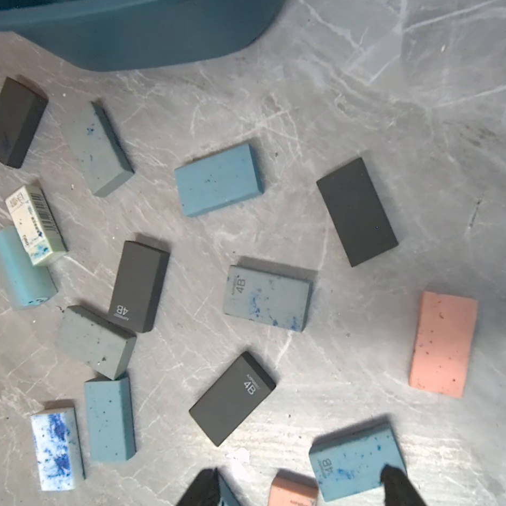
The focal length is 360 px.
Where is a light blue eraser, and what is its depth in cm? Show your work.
Location: (217, 181)
Endpoints: (179, 193), (257, 167)
Size in the image = √((257 − 179)² + (193 − 167)²) = 82 px
Actual size ≈ 4.5 cm
Distance = focal length × actual size ÷ size in the image = 360 × 4.5 ÷ 82 = 19.8 cm
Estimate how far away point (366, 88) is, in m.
0.184
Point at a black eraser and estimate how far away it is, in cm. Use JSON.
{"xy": [20, 106], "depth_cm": 21.6}
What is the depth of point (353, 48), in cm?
18.5
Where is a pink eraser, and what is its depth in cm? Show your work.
Location: (447, 313)
Endpoints: (435, 392), (451, 295)
Size in the image = √((451 − 435)² + (392 − 295)²) = 98 px
Actual size ≈ 4.4 cm
Distance = focal length × actual size ÷ size in the image = 360 × 4.4 ÷ 98 = 16.2 cm
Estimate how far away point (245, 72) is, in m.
0.197
